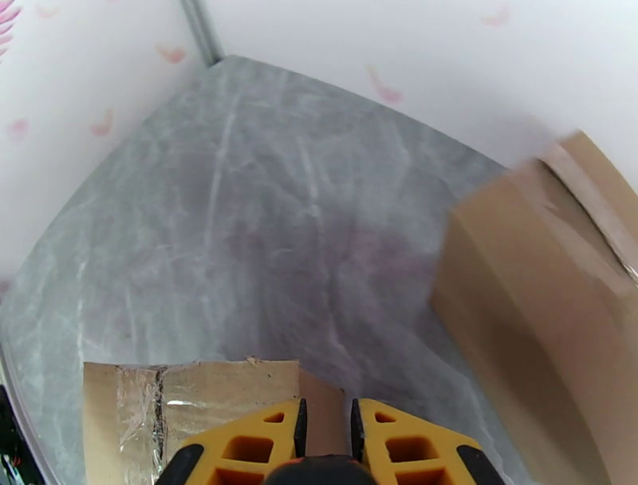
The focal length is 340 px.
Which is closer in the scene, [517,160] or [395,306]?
[395,306]

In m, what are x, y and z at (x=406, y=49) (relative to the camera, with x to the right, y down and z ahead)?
(0.093, -0.227, 0.342)

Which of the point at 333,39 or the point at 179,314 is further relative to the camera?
the point at 333,39

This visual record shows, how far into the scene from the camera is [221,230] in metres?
0.374

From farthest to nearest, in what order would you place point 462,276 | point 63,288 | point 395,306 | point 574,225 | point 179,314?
point 63,288 → point 179,314 → point 395,306 → point 462,276 → point 574,225

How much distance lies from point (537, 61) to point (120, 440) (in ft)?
1.376

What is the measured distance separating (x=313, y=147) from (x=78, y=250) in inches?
14.91

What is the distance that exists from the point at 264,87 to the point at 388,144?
0.238m

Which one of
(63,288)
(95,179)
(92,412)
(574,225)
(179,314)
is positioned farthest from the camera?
(95,179)

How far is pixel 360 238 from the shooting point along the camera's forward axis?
0.347m

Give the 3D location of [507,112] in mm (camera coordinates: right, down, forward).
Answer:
(201, -145, 313)

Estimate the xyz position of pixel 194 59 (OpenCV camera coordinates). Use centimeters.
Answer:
(-27.2, -37.6, 57.4)

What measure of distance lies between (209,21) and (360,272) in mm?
563

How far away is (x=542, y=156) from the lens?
0.515 ft

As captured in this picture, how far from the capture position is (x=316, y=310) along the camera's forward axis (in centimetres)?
31.7

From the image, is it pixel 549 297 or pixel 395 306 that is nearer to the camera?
pixel 549 297

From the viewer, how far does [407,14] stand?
0.300m

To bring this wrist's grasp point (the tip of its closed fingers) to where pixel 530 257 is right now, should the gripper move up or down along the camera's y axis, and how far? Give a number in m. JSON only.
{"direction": "up", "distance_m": 0.042}

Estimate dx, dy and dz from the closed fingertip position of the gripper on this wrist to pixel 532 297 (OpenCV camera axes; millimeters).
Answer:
(96, -22, 48)

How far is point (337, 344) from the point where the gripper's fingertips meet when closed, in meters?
0.214

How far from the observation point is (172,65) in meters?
0.543

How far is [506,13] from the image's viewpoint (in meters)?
0.222

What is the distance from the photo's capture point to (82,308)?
349mm

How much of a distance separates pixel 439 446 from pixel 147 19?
687mm

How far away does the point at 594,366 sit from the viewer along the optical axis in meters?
0.113

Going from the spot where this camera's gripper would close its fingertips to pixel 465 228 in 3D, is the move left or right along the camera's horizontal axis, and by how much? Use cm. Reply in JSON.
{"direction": "right", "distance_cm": 6.7}

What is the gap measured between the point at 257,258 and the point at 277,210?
6.1 centimetres
